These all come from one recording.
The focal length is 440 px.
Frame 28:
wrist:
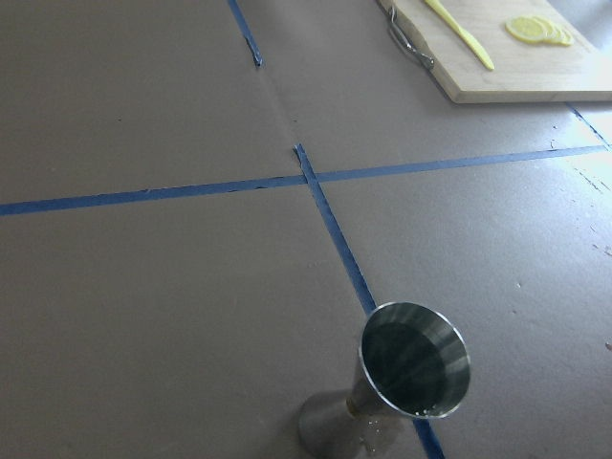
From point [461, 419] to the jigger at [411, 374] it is 5.0 in.
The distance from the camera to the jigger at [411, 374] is 7.6 in.
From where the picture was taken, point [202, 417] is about 9.9 in away.
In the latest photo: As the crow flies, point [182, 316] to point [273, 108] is 8.9 in.
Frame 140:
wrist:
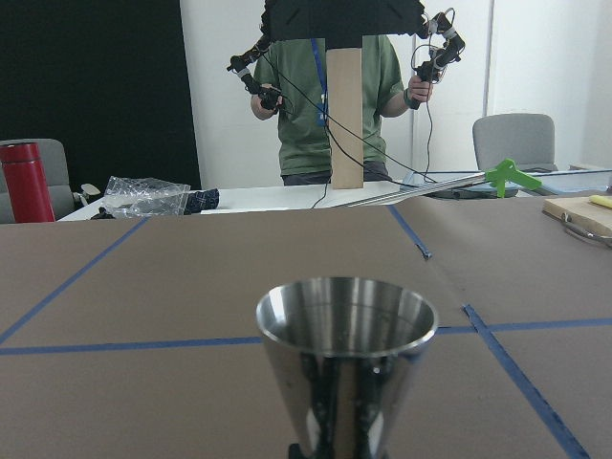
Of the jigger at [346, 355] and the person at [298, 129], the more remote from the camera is the person.
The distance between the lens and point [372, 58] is 64.1 in.
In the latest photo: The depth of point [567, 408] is 10.5 in.
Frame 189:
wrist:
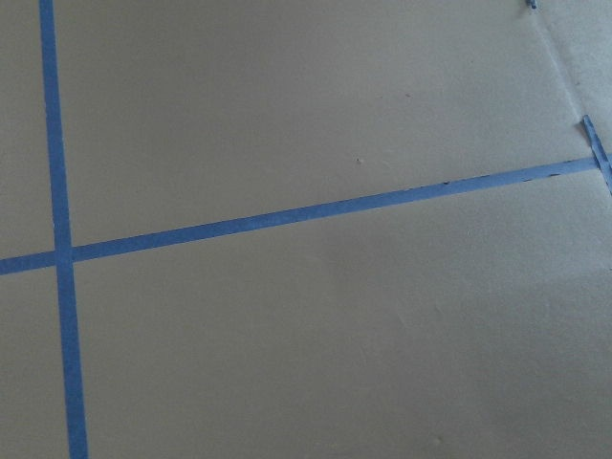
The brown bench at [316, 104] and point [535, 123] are 6.9 in apart.
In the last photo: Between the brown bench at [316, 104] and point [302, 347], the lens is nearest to point [302, 347].
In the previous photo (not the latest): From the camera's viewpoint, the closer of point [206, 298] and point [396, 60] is point [206, 298].
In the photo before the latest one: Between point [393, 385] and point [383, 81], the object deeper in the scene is point [383, 81].
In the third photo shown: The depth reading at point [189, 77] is 13.1 in.
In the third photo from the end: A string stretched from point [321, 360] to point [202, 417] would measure 3.2 in.
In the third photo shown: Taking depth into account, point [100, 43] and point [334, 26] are 7.1 in apart.
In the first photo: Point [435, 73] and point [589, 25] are 17.5 in apart.
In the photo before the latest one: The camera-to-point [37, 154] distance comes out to 31.9 in.
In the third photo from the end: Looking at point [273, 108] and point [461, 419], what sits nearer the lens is point [461, 419].
